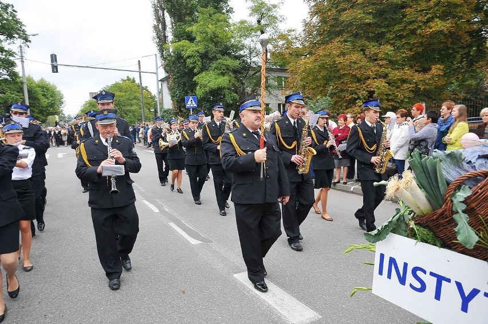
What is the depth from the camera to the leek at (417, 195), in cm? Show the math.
Opposite edges: (403, 173), (429, 213)
Actual size across the view ≈ 25.9 cm
Size in pixels = sqrt((429 - 403)^2 + (213 - 173)^2) = 48 px
Focal length ≈ 350 px
Depth = focal length * actual size / size in pixels = 350 * 25.9 / 48 = 188.9 cm
